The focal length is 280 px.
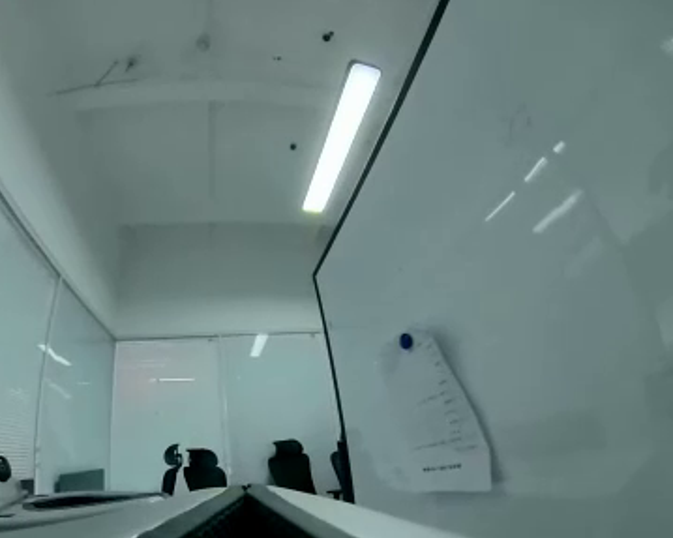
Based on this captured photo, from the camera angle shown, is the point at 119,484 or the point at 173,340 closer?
the point at 119,484

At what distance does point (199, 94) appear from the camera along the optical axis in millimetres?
2011

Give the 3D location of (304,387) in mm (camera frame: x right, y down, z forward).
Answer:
(-295, 1231, 2813)

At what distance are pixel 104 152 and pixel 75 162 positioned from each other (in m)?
0.385

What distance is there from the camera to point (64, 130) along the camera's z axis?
1.525m

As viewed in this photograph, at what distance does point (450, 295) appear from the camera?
0.461 meters

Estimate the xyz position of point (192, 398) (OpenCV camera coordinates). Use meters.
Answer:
(-1.383, 1.243, 2.312)

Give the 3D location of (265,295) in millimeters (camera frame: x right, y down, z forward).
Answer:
(-807, 285, 3207)

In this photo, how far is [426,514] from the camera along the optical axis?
399 millimetres

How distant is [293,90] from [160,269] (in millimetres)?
2267

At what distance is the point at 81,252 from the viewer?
1.754 meters

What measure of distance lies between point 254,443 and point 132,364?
1.525 m

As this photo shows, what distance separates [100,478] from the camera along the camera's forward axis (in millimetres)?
1333

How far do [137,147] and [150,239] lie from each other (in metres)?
1.195

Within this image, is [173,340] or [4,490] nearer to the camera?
[4,490]

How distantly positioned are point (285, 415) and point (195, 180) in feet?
8.574

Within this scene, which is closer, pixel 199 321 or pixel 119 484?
pixel 119 484

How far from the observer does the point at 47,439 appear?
0.879 metres

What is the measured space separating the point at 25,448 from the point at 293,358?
8.348ft

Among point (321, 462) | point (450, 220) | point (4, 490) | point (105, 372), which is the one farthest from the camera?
point (321, 462)

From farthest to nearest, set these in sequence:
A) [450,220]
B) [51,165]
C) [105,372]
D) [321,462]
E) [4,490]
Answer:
[321,462]
[105,372]
[51,165]
[450,220]
[4,490]

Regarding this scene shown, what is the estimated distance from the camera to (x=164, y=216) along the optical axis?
2926 millimetres

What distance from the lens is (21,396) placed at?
772mm
